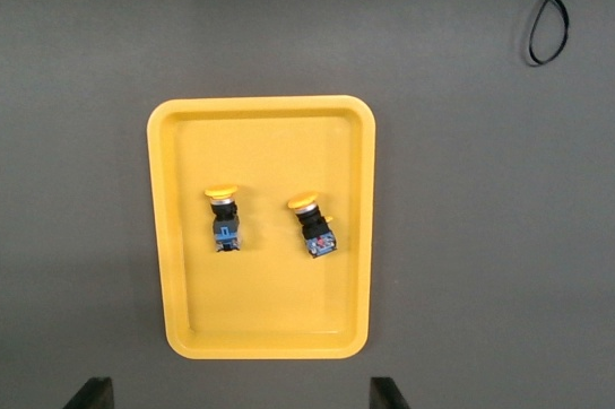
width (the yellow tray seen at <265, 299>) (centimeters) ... 27
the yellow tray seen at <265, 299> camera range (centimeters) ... 60
